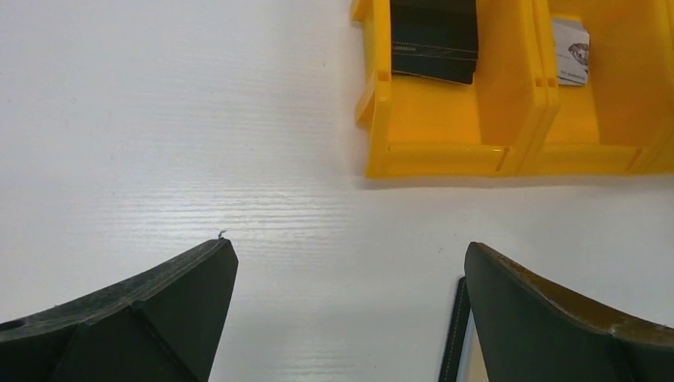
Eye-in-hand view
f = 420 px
What depth would a depth sensor at the camera report for pixel (x=555, y=16)? Give it in cm. Answer: 37.9
Which one is farther, camera-wise: pixel (x=309, y=357) or pixel (x=207, y=255)? Answer: pixel (x=309, y=357)
What is the true 3D distance from pixel (x=496, y=375) to pixel (x=309, y=357)? Give it in cm. Answer: 21.1
